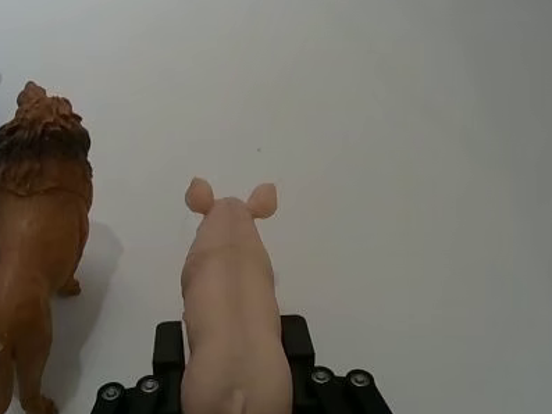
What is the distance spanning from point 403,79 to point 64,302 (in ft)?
0.77

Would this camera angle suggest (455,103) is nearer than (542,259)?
No

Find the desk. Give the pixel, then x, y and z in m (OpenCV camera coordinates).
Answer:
(441, 143), at (0.086, -0.033, 0.299)

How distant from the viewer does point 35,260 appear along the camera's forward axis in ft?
0.49

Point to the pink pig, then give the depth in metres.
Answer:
(230,293), 0.156 metres

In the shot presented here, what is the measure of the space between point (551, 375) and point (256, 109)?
0.18 metres

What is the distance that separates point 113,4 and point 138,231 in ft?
0.64

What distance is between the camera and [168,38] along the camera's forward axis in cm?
33.0

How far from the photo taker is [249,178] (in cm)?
25.9

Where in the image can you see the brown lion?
[29, 239]

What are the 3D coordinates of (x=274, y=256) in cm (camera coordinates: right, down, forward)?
(-0.1, 2.0, 22.8)

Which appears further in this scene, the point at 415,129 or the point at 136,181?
the point at 415,129

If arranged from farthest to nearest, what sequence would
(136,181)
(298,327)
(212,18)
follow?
(212,18)
(136,181)
(298,327)

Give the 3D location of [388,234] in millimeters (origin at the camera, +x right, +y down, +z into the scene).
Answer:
(49, 12, 248)

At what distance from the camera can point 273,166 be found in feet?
0.88

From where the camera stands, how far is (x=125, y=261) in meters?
0.21

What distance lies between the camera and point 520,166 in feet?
0.97

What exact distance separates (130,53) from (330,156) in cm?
13.4

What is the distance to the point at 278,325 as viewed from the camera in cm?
15.8

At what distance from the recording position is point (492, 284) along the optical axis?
23.8 centimetres
